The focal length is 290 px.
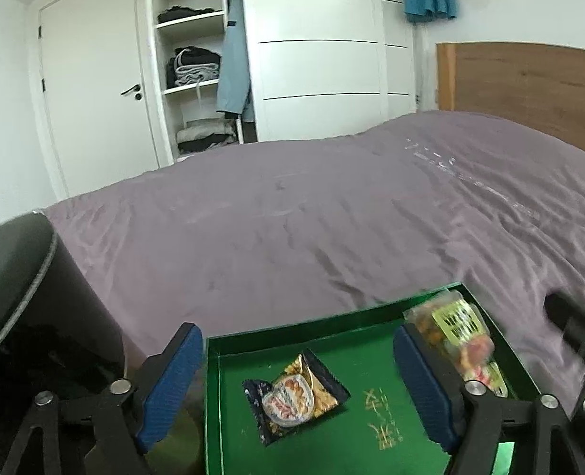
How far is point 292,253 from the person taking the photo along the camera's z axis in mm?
420

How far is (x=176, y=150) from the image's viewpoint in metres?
1.373

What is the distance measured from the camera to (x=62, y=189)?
165.0 centimetres

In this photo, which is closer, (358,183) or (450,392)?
(450,392)

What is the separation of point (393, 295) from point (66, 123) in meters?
2.207

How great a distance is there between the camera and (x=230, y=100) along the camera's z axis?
1230 millimetres

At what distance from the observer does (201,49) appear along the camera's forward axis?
125.0 centimetres

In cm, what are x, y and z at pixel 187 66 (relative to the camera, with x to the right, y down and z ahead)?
(-51.7, -85.0, 120.3)

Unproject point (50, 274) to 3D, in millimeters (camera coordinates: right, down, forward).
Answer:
(-92, 13, 82)

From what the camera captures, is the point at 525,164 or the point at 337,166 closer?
the point at 525,164

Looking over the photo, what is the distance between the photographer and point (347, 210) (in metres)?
0.514

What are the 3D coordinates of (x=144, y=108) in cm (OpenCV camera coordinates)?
(-96.2, -85.1, 160.0)

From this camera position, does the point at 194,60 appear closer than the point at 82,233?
No

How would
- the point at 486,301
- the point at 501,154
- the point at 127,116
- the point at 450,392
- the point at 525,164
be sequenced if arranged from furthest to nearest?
the point at 127,116
the point at 501,154
the point at 525,164
the point at 486,301
the point at 450,392

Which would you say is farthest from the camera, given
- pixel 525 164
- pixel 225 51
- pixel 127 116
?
pixel 127 116

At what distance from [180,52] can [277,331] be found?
1524mm

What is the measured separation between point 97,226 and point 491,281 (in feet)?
2.586

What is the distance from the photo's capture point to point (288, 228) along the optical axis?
0.479 m

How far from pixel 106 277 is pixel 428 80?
1660 mm

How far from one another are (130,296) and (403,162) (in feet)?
2.305

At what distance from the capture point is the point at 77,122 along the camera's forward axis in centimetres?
149.0

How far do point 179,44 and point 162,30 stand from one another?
0.884ft

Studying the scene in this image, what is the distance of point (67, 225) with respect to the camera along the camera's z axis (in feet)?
2.130
